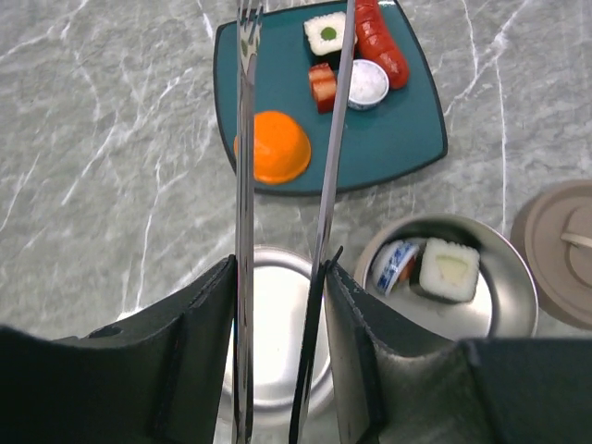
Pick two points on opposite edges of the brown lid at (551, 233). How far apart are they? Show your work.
Actual size ≈ 9.7 cm
Endpoints: (551, 189), (551, 314)
Size in the image = 314 − 189 = 125 px
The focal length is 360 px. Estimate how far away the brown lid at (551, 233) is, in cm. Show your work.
Depth = focal length × actual size ÷ size in the image = 360 × 9.7 ÷ 125 = 27.9 cm
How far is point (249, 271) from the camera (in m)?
0.150
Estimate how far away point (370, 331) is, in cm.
7.7
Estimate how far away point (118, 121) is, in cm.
32.8
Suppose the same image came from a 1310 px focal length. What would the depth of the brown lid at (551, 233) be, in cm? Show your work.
Depth = focal length × actual size ÷ size in the image = 1310 × 9.7 ÷ 125 = 101.7 cm
